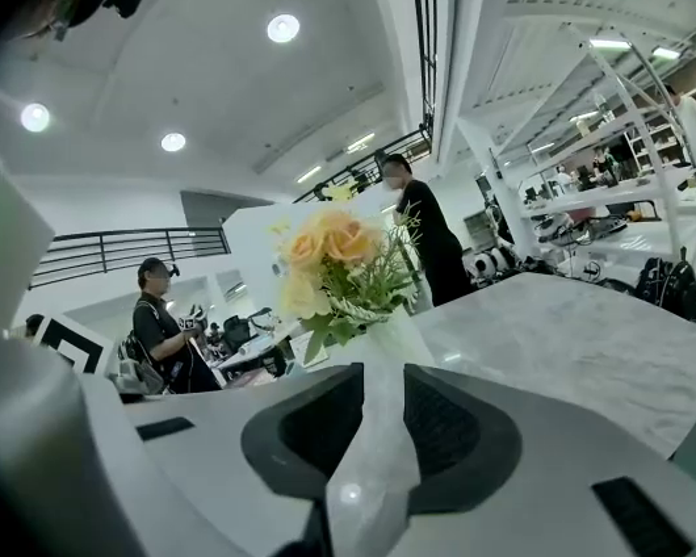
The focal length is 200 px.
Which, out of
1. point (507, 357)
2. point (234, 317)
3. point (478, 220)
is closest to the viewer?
point (507, 357)

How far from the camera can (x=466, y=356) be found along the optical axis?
0.344 meters

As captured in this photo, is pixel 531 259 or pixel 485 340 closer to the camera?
pixel 485 340

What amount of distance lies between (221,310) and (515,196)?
604.4 cm

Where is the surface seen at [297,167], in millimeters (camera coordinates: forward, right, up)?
(7529, -2203, 4532)

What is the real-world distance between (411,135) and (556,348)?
5927 mm

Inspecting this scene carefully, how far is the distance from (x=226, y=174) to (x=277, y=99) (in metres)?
2.881

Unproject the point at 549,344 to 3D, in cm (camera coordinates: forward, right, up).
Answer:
(22.3, 33.3, -12.0)

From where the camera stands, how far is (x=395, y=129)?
686.4cm

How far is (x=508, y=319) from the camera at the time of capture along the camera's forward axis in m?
0.363

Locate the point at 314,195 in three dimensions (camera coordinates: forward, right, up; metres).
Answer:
(5.904, -1.091, 2.573)

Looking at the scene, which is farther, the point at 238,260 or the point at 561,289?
the point at 238,260

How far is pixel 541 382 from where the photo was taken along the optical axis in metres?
0.180

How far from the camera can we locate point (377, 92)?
16.165 ft

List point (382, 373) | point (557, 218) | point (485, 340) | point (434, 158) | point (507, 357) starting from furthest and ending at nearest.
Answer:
point (434, 158), point (557, 218), point (382, 373), point (485, 340), point (507, 357)

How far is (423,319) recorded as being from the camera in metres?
0.633

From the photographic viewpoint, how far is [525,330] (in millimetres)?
295

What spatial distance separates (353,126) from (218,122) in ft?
15.167

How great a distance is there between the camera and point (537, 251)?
185.5 centimetres

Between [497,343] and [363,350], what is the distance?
1.388 feet

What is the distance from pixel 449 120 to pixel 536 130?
1.412 m

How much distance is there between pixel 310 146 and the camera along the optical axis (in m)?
6.636
